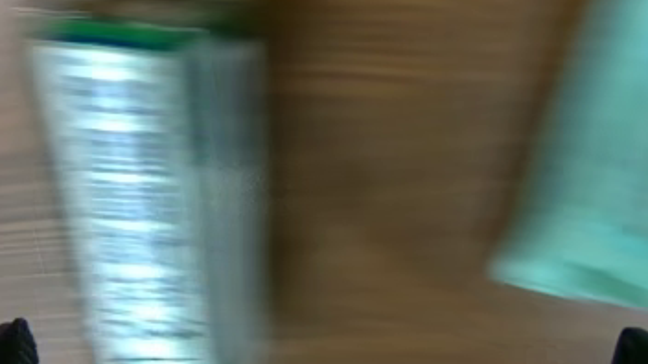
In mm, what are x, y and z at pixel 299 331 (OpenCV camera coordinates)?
(-7, 42, 174)

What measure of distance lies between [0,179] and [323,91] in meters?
0.09

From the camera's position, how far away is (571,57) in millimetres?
137

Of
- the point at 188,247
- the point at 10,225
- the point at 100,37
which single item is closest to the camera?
the point at 100,37

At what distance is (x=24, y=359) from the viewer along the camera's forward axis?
0.10 meters

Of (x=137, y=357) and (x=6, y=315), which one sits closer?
(x=137, y=357)

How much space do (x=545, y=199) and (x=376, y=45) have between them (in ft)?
0.20

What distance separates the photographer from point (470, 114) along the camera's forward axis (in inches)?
5.66

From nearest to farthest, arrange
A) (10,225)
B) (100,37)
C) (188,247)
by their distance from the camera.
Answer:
(100,37) → (188,247) → (10,225)

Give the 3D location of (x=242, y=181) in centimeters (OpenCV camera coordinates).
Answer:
(-2.0, 0.0, 14.8)

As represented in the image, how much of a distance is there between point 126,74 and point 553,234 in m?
0.11

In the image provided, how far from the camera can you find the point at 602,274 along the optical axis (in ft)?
0.54

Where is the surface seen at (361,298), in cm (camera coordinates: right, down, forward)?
(1.1, 3.2, 16.9)

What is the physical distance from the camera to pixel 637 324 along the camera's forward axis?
0.17m

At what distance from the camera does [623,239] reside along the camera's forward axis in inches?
6.25

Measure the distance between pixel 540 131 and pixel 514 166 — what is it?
11mm

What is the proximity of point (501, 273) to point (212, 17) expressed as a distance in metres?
0.10

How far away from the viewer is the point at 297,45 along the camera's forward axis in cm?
13.6

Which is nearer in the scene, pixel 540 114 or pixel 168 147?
pixel 168 147

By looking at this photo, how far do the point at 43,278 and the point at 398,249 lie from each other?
98 millimetres

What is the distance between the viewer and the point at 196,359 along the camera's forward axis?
0.465 ft

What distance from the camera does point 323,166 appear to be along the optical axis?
15.0cm

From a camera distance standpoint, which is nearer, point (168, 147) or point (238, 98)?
point (168, 147)
